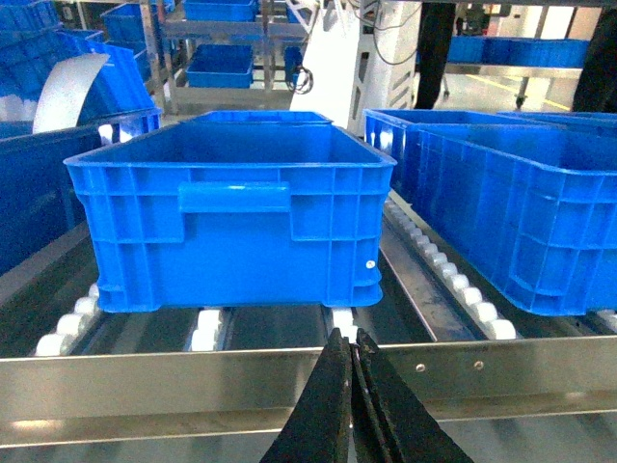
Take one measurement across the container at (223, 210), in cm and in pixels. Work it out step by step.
Real size ≈ 28.9 cm
Opposite edges: (86, 214), (383, 206)
Apparent size = √((383 − 86)² + (214 − 206)²) = 297 px
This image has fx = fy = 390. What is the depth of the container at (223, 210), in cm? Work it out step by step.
Depth = focal length × real size / apparent size = 390 × 28.9 / 297 = 37.9 cm
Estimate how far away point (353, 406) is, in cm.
8.5
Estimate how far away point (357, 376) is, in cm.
8.7
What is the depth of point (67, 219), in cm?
61.2
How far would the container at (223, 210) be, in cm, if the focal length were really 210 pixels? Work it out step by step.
Depth = focal length × real size / apparent size = 210 × 28.9 / 297 = 20.4 cm
